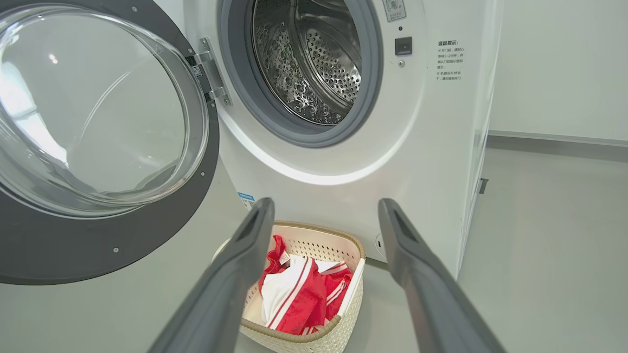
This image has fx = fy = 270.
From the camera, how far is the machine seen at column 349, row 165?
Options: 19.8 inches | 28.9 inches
19.8 inches

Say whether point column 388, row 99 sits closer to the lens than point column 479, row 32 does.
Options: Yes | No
No

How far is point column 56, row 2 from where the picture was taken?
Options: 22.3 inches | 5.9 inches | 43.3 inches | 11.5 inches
11.5 inches

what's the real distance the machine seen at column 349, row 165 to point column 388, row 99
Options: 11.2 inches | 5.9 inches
5.9 inches

